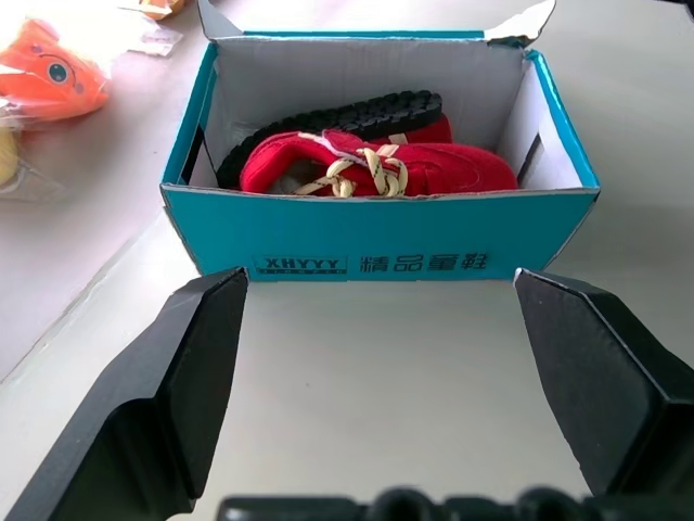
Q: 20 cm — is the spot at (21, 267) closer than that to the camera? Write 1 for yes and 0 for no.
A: 0
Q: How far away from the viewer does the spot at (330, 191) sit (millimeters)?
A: 226 mm
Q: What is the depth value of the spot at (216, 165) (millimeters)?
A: 264 mm
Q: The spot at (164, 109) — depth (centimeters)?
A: 35.6 cm
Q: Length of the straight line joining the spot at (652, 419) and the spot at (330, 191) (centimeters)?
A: 18.4 cm
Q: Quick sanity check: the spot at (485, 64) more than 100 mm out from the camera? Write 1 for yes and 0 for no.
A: 1
